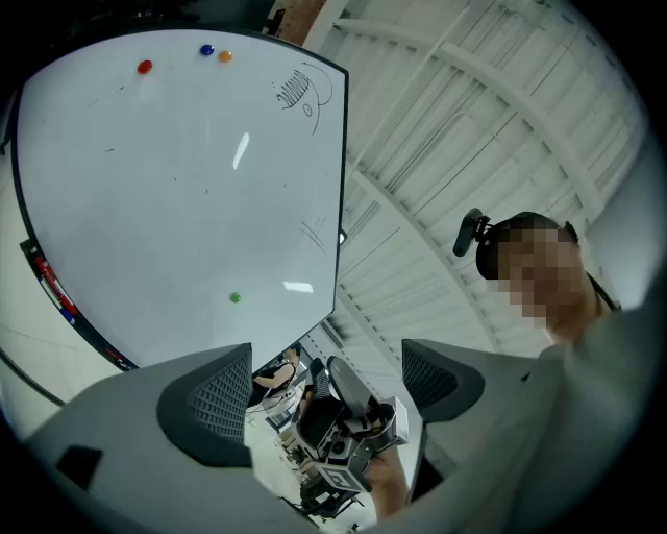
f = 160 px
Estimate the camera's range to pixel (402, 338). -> 8.1ft
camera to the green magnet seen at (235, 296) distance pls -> 1.5ft
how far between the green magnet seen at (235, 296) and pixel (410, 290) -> 6.9ft
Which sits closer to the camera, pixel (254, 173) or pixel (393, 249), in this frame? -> pixel (254, 173)
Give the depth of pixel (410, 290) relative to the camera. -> 6.7ft
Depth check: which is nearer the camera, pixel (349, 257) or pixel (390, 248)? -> pixel (390, 248)
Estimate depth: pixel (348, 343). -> 12.2ft
